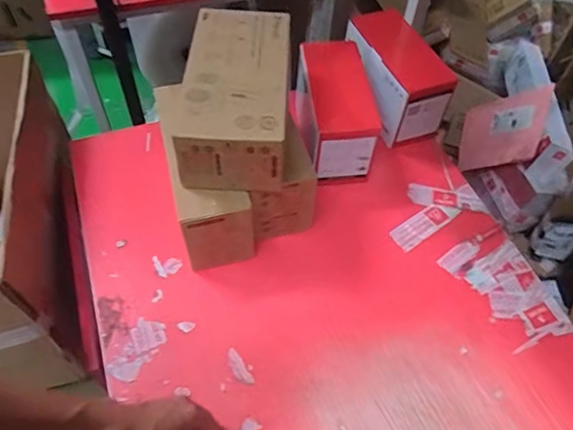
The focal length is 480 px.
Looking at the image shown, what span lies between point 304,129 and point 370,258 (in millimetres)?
292

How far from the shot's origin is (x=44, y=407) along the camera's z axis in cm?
49.1

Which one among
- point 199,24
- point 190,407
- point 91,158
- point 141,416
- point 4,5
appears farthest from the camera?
point 4,5

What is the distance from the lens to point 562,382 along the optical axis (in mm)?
725

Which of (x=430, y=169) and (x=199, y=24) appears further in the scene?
(x=430, y=169)

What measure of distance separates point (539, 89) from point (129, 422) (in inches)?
73.68

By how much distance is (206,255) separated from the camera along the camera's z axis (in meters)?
0.790

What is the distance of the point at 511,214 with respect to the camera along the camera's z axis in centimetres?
188.6

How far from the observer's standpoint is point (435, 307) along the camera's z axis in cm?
79.6

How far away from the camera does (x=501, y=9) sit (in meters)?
2.374

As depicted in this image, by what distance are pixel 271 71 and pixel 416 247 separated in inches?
15.86

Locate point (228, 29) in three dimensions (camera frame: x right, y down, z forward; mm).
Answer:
(-92, -294, 763)

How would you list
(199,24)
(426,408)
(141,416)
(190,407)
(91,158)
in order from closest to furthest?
(141,416) < (190,407) < (426,408) < (199,24) < (91,158)

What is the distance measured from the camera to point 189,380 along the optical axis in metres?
0.701

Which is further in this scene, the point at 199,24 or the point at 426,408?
the point at 199,24

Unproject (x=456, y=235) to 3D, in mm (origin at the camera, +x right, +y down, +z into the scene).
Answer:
(307, 37, 873)

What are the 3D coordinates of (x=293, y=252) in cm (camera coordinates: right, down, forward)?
(1.2, 6.7, 86.3)

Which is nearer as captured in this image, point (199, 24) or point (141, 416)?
point (141, 416)

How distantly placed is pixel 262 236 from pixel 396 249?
9.56 inches

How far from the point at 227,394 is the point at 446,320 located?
365mm

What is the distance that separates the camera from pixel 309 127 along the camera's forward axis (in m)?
0.951

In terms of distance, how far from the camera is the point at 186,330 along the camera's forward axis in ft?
2.469

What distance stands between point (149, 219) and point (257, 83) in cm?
35.4
